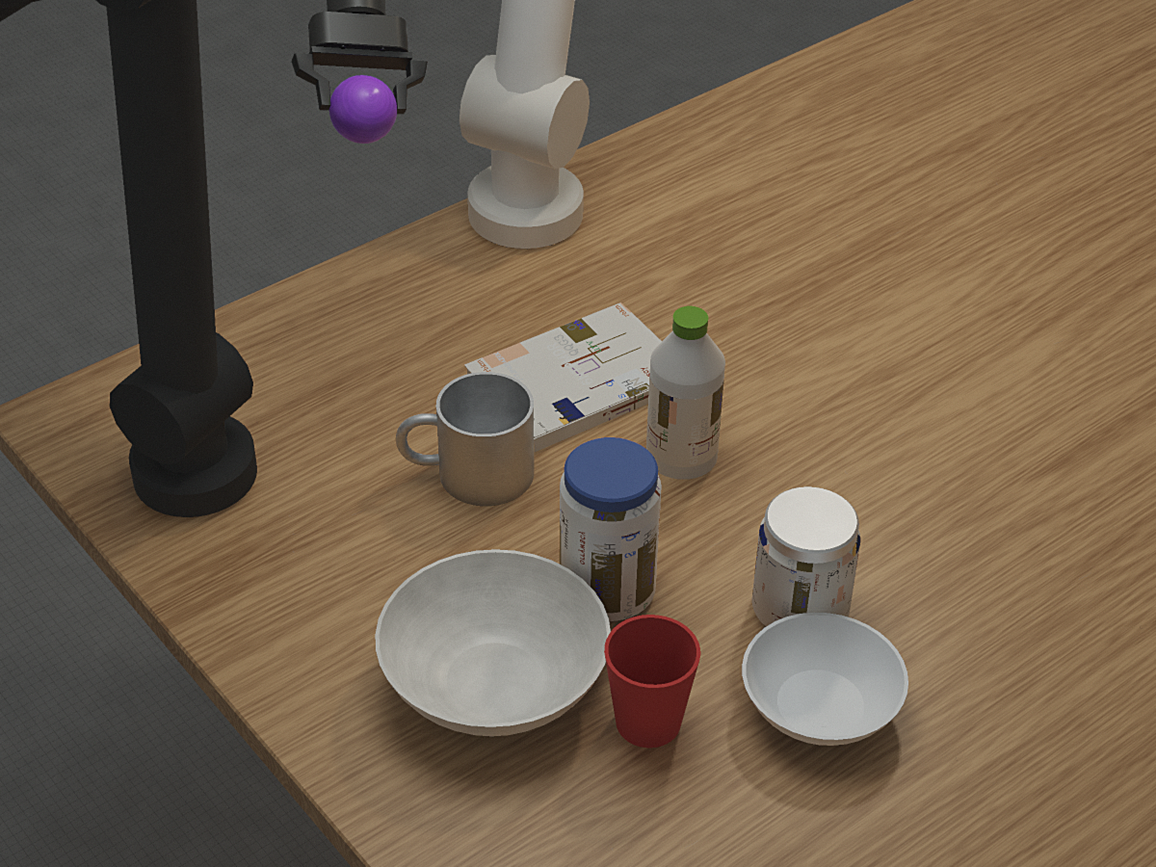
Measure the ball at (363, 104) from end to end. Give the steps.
Physical span ~ 5.5 cm
Endpoints: (363, 75), (363, 143)
Span in pixels = 143 - 75 = 68 px
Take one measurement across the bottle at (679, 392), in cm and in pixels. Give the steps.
Physical span ~ 6.2 cm
Endpoints: (649, 390), (721, 395)
Span in pixels = sqrt((721 - 649)**2 + (395 - 390)**2) = 72 px
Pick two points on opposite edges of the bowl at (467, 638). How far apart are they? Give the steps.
Physical span ~ 18.1 cm
Endpoints: (378, 624), (605, 660)
Span in pixels = sqrt((605 - 378)**2 + (660 - 624)**2) = 230 px
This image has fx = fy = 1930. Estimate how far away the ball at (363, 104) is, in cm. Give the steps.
Distance = focal length * physical span / span in pixels = 1930 * 5.5 / 68 = 156.1 cm
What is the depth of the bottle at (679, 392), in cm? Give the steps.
Distance = focal length * physical span / span in pixels = 1930 * 6.2 / 72 = 166.2 cm
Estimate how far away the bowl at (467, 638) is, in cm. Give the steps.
Distance = focal length * physical span / span in pixels = 1930 * 18.1 / 230 = 151.9 cm
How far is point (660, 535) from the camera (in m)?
1.668
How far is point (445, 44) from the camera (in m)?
3.490
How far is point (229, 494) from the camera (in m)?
1.673
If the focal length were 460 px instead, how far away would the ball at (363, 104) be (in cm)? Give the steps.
Distance = focal length * physical span / span in pixels = 460 * 5.5 / 68 = 37.2 cm
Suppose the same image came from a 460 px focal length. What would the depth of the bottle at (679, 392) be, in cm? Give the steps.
Distance = focal length * physical span / span in pixels = 460 * 6.2 / 72 = 39.6 cm
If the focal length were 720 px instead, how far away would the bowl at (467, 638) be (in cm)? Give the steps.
Distance = focal length * physical span / span in pixels = 720 * 18.1 / 230 = 56.7 cm
